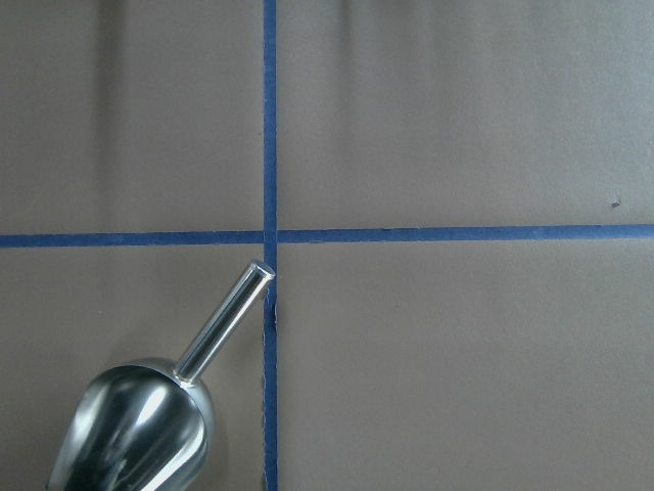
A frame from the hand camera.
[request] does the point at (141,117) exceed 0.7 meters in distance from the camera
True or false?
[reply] False.
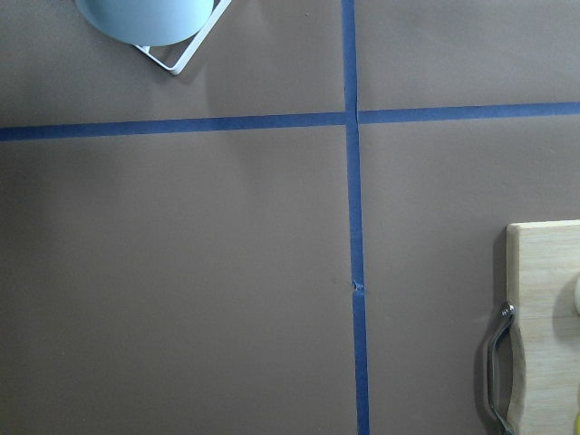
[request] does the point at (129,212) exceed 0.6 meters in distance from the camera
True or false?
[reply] False.
